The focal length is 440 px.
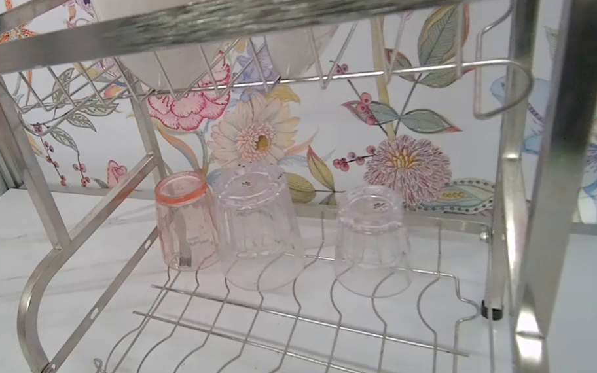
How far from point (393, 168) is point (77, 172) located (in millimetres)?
538

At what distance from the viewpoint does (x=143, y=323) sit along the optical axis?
0.465 m

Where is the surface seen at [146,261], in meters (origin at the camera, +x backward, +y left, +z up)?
(-0.553, 0.197, -0.093)

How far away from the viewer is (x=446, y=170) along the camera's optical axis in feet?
1.992

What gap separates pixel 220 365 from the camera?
1.386 feet

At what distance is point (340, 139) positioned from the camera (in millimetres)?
615

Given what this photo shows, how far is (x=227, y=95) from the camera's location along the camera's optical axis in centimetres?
61.9

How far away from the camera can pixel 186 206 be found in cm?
42.4

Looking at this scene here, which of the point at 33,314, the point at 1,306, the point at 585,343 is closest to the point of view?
the point at 33,314

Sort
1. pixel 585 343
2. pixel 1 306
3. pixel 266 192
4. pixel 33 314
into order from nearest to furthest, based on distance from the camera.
pixel 33 314
pixel 266 192
pixel 585 343
pixel 1 306

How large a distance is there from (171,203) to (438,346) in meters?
0.260

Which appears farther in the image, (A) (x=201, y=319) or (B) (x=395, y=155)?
(B) (x=395, y=155)

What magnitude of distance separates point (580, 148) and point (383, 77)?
0.380 metres

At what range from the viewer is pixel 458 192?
614 mm

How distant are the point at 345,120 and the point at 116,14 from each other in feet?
1.465

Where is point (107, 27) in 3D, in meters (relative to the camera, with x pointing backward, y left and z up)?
(-0.145, 0.067, 0.054)

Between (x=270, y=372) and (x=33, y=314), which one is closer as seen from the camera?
(x=33, y=314)

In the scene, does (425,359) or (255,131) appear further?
(255,131)

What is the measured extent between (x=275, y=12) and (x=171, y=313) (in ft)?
1.363

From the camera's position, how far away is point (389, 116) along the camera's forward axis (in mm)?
590

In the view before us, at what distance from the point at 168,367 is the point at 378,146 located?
0.358 m

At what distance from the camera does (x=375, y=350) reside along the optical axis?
1.423ft

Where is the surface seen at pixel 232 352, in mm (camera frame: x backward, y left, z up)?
(-434, 65, -152)
